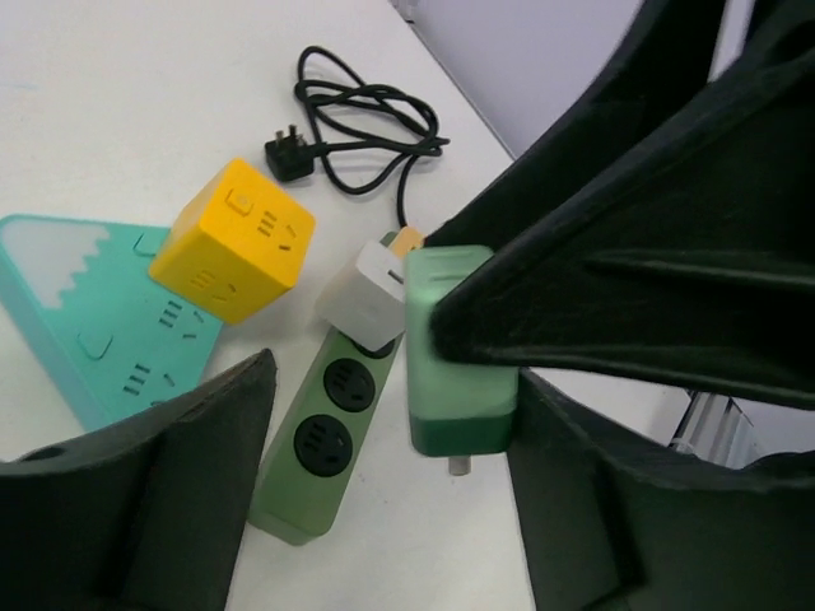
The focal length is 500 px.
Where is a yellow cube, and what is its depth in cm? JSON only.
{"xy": [231, 255], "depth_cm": 24.8}
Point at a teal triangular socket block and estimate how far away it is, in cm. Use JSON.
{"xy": [122, 346], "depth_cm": 24.8}
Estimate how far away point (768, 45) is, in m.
0.081
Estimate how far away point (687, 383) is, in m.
0.100
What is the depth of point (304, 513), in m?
0.265
